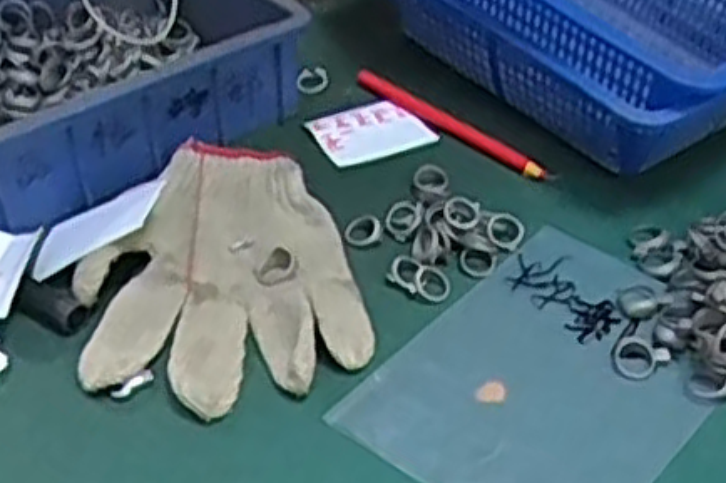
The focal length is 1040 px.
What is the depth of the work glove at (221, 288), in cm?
56.4
